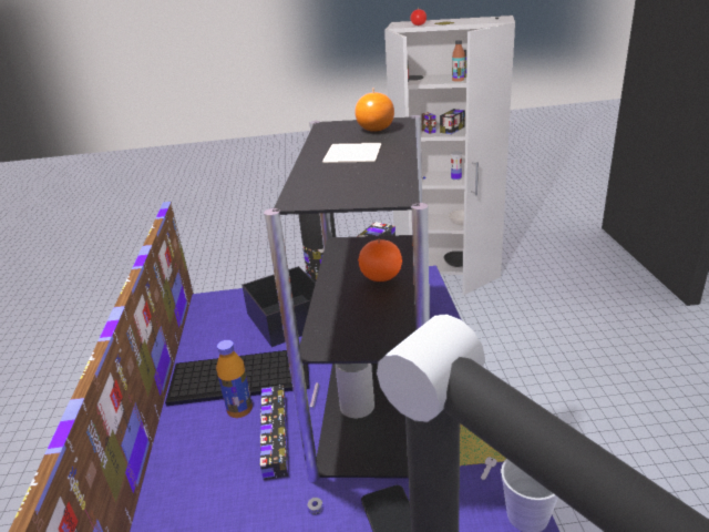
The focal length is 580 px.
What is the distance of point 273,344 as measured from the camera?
137.2 centimetres

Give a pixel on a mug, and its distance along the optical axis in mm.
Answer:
(355, 389), 1107 mm

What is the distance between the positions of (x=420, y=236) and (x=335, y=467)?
1.630 feet

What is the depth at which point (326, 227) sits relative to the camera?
1.248 metres

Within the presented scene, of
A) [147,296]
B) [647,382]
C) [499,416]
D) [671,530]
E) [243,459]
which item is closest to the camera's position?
[671,530]

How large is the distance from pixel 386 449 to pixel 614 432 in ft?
4.297

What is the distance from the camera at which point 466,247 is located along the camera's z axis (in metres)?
2.739

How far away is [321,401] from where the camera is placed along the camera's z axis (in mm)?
1201

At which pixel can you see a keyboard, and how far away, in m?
(206,385), 1.249 m

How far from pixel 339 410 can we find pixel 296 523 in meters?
0.257

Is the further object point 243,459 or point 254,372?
point 254,372

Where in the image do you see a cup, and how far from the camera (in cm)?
[522, 507], 87.2 cm

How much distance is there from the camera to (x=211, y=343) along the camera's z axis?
4.620 ft

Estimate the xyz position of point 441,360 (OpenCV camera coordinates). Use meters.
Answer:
(0.079, 0.086, 0.532)

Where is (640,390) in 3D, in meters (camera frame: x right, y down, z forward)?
(1.082, 0.471, 2.205)

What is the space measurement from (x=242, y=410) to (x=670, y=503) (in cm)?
87.2

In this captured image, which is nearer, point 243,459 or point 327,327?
point 327,327

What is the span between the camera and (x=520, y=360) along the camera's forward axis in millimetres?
2407

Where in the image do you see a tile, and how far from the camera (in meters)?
(352, 153), 0.955 meters

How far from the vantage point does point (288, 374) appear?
1.259m

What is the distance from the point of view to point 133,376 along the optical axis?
3.502ft
